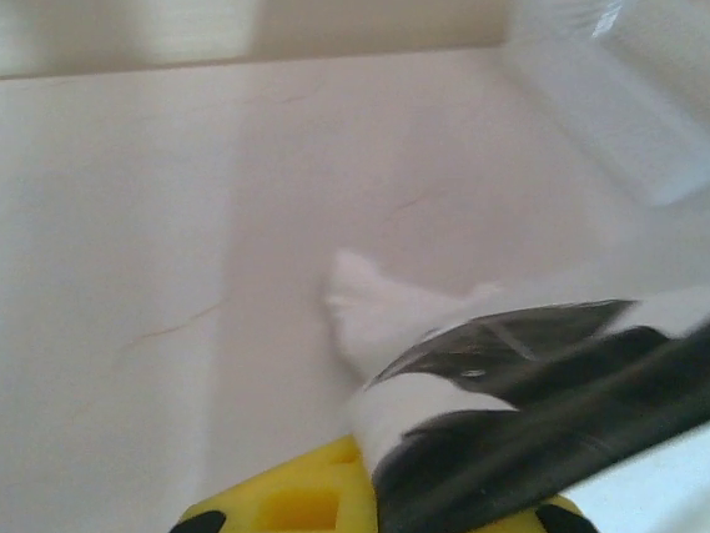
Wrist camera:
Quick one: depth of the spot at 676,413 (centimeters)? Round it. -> 6
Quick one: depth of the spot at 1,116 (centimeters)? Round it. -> 42
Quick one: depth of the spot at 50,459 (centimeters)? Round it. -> 28
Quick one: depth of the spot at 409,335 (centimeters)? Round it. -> 36
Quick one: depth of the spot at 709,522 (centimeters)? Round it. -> 31
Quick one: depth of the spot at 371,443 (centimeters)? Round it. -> 8
